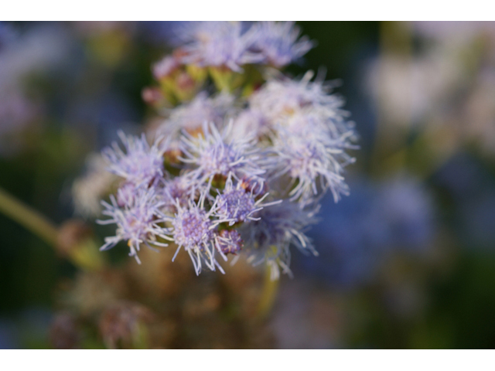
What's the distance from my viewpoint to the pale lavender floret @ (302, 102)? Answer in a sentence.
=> The pale lavender floret @ (302, 102) sits about 85 mm away.
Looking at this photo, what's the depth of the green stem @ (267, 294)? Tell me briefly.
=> About 89 mm from the camera.
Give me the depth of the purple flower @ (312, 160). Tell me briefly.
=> 77 mm or so.
